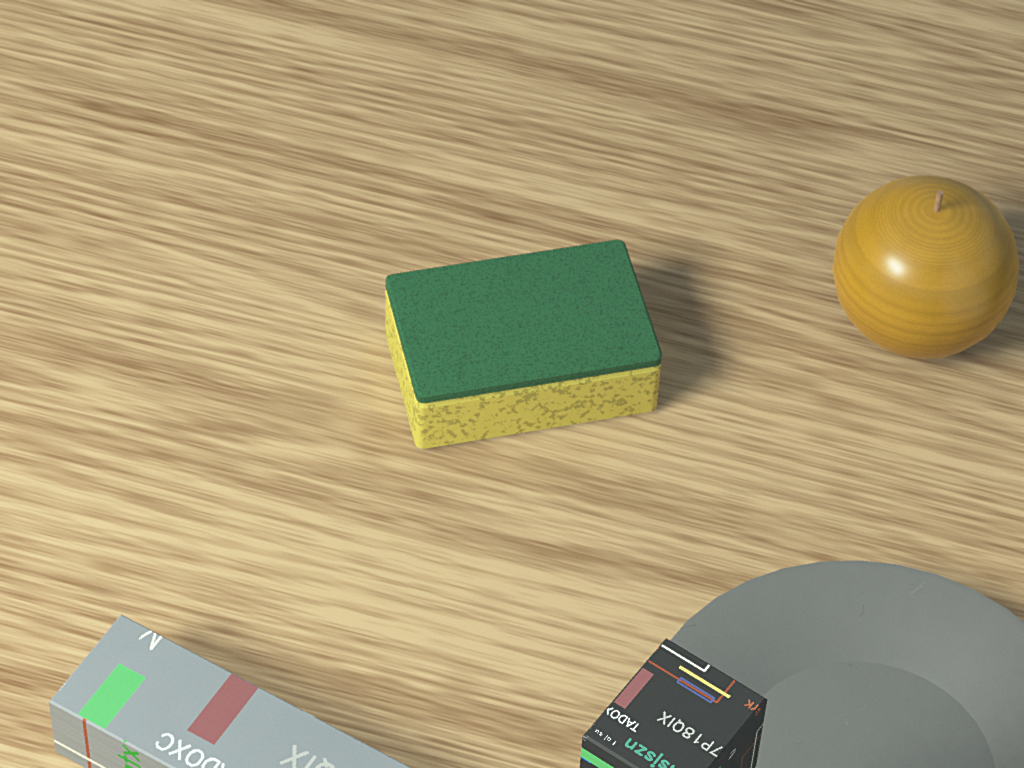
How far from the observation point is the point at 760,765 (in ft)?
3.978

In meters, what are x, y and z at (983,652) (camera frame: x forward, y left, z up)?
(1.238, -0.178, -0.101)

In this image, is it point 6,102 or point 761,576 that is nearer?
point 761,576

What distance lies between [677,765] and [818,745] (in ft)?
0.745

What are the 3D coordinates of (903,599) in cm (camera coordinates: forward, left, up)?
(124.9, -14.9, -8.2)

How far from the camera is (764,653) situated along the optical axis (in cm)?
123.8

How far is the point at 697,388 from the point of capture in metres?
1.329

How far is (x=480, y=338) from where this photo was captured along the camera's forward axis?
129.5cm

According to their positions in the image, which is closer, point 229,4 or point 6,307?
point 6,307

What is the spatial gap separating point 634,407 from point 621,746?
1.066ft

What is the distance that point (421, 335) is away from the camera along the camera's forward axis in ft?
4.250

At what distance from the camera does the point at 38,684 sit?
1.229 m

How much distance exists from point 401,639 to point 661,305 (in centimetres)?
19.9

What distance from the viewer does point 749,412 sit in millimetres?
1322

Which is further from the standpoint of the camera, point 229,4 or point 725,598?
point 229,4

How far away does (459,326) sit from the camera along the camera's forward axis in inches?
51.14

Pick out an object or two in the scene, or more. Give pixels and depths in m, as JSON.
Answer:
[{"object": "sponge", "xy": [521, 343], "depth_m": 1.294}]

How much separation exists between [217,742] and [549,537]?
6.84 inches
